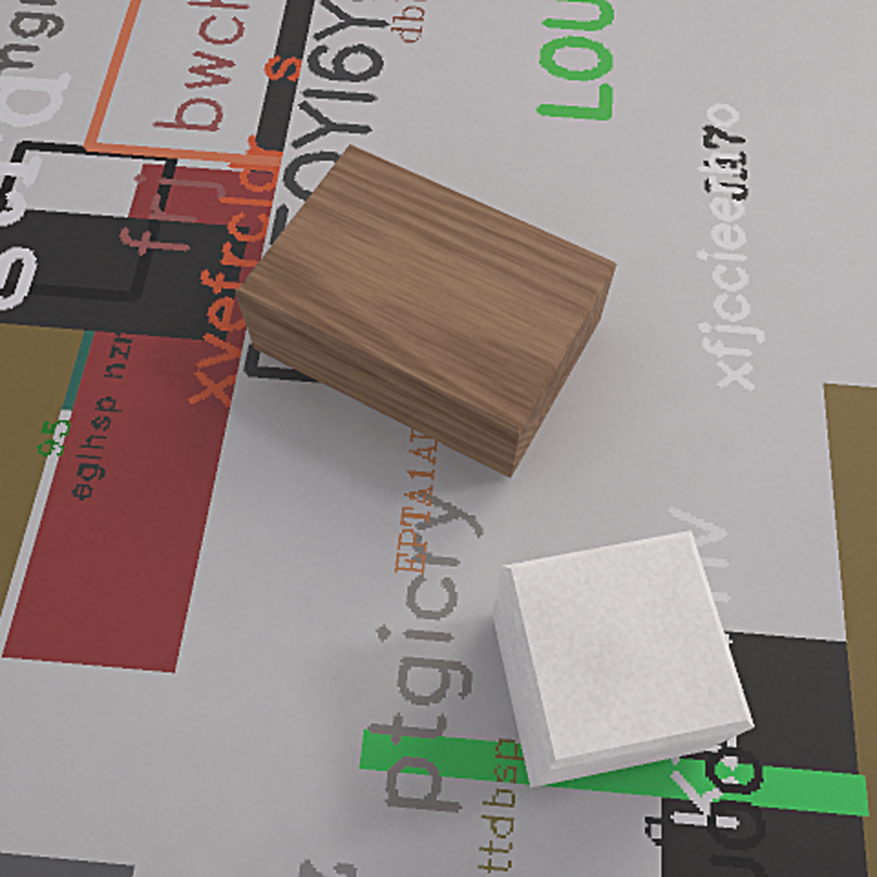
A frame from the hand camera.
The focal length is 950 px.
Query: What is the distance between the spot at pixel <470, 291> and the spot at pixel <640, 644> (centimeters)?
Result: 6.5cm
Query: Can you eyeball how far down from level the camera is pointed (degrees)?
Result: 65 deg
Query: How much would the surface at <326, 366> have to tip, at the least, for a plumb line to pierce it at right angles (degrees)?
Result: 90 deg
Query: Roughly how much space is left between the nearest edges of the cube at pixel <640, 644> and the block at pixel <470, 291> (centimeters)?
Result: 2.3cm
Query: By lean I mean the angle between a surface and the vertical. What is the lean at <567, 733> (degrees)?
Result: 90 deg
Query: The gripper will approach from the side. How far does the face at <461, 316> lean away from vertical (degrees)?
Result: 90 deg
